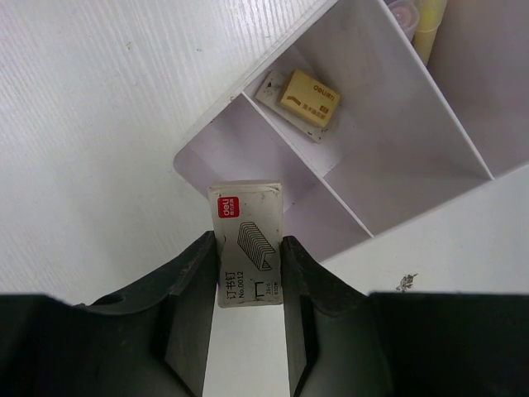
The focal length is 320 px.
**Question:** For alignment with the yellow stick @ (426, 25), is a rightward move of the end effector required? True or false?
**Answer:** true

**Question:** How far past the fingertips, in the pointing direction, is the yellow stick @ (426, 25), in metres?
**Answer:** 0.063 m

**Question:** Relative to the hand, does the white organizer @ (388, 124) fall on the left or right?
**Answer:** right

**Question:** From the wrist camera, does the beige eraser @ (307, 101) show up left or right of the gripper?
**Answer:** right

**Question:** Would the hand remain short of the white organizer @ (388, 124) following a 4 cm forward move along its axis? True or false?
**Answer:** true

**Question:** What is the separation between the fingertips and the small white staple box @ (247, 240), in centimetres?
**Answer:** 1.5 cm

